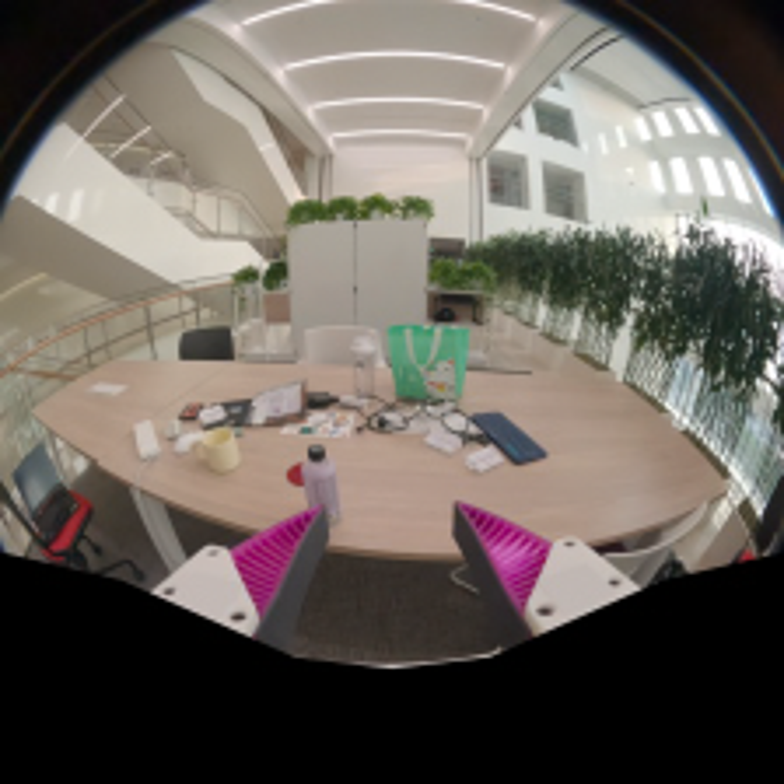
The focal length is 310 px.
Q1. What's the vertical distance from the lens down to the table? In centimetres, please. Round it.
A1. About 47 cm.

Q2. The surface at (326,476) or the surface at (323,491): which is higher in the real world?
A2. The surface at (326,476).

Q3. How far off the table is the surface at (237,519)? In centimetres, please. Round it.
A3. About 0 cm.

